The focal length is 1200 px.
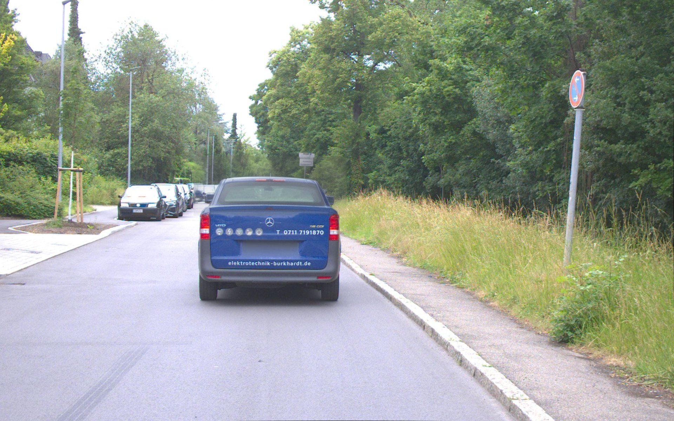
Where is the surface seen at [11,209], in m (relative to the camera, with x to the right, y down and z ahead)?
(-11.11, 0.10, 41.34)

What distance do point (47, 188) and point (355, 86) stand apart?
26282 mm

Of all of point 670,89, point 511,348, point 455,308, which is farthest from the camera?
point 670,89

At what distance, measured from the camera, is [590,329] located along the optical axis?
11.5 metres

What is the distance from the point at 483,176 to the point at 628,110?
29.9 m

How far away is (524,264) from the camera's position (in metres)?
15.6

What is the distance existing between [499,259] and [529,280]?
2.99 metres

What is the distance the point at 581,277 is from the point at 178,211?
4069 centimetres

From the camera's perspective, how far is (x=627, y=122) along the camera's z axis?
1092 inches

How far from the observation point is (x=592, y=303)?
12.0 m

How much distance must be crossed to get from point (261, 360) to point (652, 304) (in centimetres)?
371

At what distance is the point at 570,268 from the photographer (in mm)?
14519

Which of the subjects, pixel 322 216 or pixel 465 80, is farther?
pixel 465 80

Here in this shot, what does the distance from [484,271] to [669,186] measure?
10.6 m

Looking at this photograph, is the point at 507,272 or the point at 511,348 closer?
the point at 511,348

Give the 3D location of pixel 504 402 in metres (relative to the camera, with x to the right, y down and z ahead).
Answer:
(1.24, 1.42, 8.76)

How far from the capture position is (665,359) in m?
9.02

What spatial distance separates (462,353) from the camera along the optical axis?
11279 millimetres

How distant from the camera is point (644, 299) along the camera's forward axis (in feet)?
35.3

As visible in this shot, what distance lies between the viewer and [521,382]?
9.83 metres

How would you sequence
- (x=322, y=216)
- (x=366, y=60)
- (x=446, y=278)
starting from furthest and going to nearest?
1. (x=366, y=60)
2. (x=446, y=278)
3. (x=322, y=216)

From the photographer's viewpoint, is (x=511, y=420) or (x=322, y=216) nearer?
(x=511, y=420)

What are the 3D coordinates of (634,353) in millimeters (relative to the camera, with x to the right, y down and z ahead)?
(2699, 1312, 10818)
